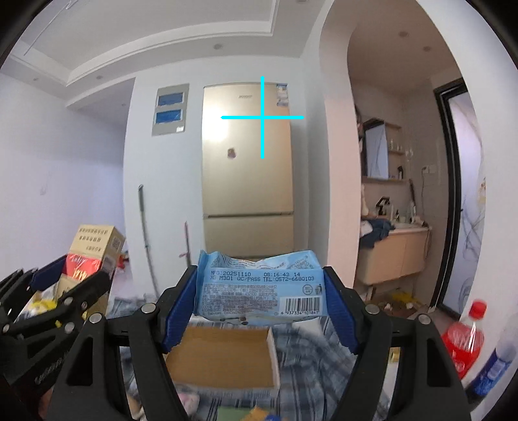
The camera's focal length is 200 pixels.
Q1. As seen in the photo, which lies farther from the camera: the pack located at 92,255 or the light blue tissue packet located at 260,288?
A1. the pack

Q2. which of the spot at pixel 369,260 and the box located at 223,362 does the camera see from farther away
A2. the spot at pixel 369,260

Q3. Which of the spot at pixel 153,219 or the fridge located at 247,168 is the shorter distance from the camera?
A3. the fridge located at 247,168

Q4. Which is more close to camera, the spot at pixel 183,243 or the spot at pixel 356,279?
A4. the spot at pixel 356,279

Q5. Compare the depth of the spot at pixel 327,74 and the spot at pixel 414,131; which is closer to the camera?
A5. the spot at pixel 327,74

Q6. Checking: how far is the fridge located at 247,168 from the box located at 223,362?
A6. 94.7 cm

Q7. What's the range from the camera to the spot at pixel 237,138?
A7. 106.5 cm

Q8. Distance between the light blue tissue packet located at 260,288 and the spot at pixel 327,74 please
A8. 153.1 cm

